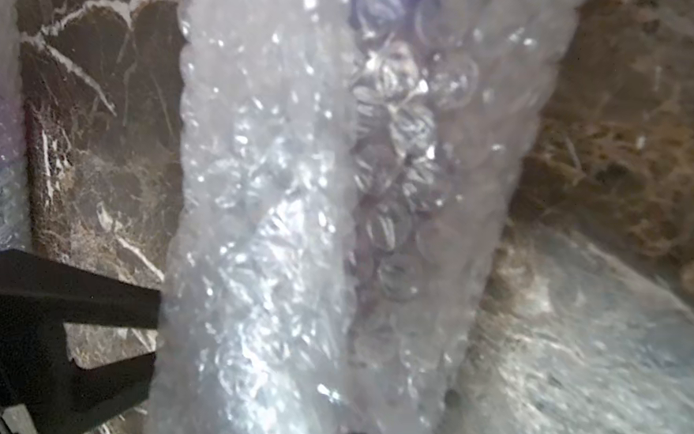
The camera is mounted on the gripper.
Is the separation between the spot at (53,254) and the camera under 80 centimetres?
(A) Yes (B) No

A

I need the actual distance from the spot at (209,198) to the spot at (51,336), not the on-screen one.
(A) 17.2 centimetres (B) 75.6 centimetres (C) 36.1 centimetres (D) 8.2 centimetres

D

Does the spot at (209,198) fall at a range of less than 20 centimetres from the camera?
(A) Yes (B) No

A

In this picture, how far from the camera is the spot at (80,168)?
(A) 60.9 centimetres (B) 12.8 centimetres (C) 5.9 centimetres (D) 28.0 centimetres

D

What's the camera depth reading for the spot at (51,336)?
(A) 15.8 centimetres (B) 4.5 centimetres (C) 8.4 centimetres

A

